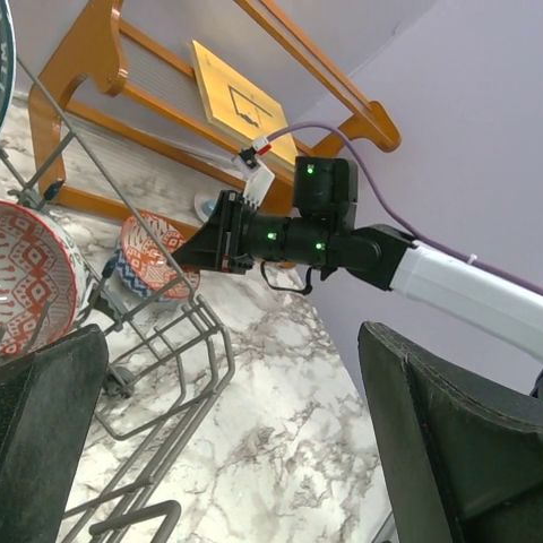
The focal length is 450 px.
Question: If the image were cropped to keep only x >= width / 2, would the red-patterned bowl at (14, 263) be cut out?
(A) no
(B) yes
Answer: (B) yes

Question: To set a sponge in the same half of the image as the part of the rack at (179, 390), should the robot put it in the left or right half?
(A) left
(B) right
Answer: (A) left

Question: If the red-patterned bowl at (14, 263) were pushed a little toward the right edge of the frame, would it get farther from the centre?
(A) no
(B) yes
Answer: (A) no

